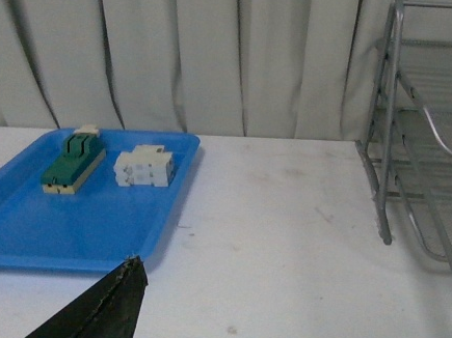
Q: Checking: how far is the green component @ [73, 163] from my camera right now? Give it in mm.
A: Depth: 595 mm.
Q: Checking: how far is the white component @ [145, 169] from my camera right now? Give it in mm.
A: Depth: 581 mm.
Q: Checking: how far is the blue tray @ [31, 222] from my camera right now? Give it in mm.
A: Depth: 532 mm.
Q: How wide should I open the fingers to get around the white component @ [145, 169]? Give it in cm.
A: Close to 8.1 cm.
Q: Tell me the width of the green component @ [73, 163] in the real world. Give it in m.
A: Something like 0.053 m.
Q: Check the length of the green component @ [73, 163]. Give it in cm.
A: About 11.3 cm, I think.
